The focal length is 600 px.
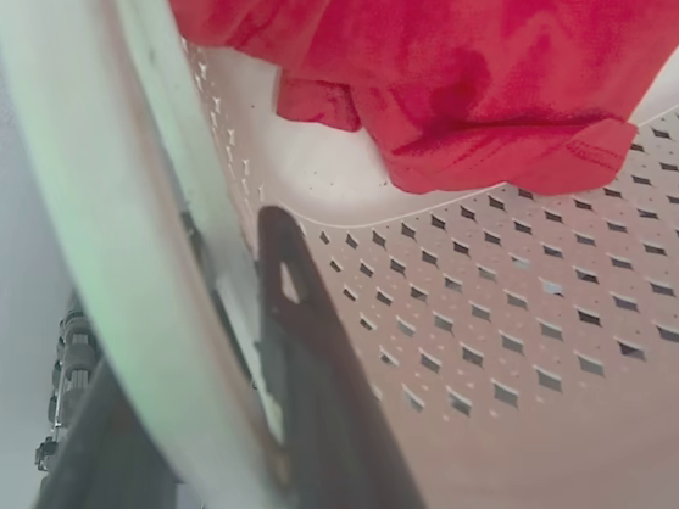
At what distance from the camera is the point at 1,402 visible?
47.6cm

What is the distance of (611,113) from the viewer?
0.861ft

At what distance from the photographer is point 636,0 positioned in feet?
0.75

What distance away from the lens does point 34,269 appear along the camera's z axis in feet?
1.45
